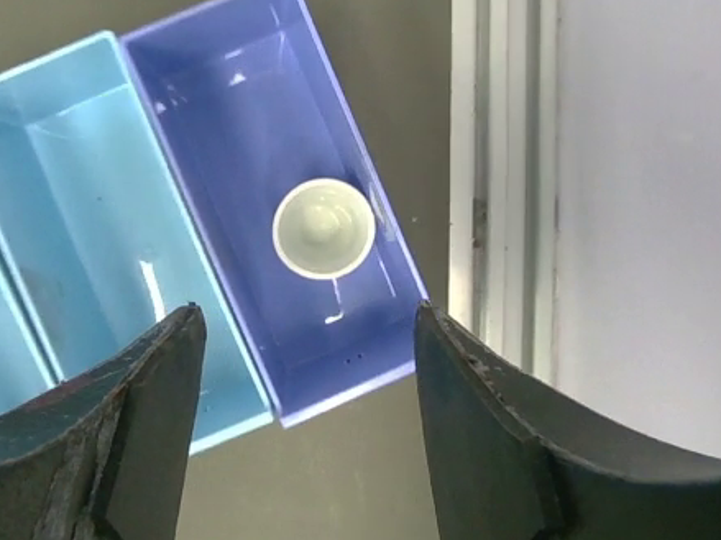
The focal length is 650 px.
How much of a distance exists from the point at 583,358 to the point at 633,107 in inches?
5.26

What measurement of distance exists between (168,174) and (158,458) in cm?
16.4

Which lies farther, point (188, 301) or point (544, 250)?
point (544, 250)

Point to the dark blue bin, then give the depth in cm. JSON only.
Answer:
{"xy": [227, 81], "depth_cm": 31.6}

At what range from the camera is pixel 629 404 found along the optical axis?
30.5cm

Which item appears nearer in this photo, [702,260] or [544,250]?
[702,260]

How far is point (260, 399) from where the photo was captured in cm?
27.1

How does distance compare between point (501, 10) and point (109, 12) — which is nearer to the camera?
point (109, 12)

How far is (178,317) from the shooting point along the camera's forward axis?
0.130m

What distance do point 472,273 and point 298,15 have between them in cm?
16.7

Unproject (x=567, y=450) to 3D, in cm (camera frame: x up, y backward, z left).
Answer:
(-2.0, -7.3, -2.3)

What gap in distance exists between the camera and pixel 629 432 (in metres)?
0.084

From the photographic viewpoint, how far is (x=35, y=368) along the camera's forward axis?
317mm

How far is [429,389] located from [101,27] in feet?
0.895

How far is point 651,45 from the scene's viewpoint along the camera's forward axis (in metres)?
0.279

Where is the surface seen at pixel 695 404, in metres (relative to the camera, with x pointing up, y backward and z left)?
(-0.051, -0.255, -0.128)

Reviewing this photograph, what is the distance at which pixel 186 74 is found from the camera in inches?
12.33

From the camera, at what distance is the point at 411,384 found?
0.341 meters
